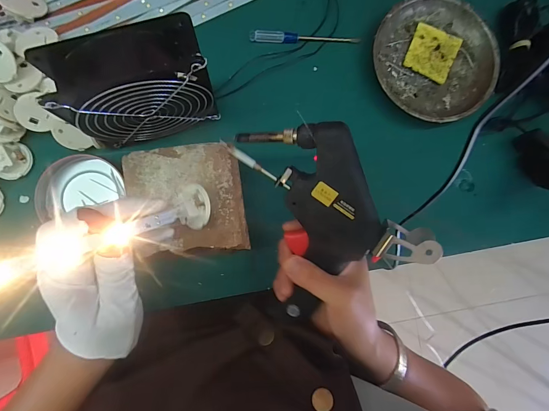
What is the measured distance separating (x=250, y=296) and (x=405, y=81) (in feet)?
1.002

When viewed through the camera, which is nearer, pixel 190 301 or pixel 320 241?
pixel 320 241

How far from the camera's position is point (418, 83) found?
1.183 feet

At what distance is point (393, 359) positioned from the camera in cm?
29.1

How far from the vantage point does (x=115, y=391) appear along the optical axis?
9.74 inches

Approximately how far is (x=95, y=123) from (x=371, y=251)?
25.3 centimetres

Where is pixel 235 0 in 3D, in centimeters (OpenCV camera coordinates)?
(-4.5, -23.1, 34.1)

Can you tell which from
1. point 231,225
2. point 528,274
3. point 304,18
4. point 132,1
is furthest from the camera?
point 528,274

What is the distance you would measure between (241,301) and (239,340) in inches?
1.76

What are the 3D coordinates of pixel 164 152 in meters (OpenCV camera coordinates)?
(-0.103, -0.050, 0.287)

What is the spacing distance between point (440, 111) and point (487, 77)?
6.3 cm

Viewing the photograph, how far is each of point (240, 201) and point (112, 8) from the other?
24.5 cm

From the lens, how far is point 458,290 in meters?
0.547

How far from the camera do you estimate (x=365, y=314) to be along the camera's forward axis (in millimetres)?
263

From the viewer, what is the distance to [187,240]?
283mm

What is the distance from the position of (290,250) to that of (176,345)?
14.3cm

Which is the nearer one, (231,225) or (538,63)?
(231,225)

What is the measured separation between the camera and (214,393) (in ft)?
0.824

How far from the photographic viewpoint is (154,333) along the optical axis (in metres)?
0.301

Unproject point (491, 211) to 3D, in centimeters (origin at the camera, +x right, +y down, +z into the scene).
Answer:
(25.8, 0.7, 36.4)

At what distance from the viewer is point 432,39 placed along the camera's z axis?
357 mm

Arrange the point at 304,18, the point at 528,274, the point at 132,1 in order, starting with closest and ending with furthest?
the point at 132,1 < the point at 304,18 < the point at 528,274

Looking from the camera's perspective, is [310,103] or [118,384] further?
[310,103]
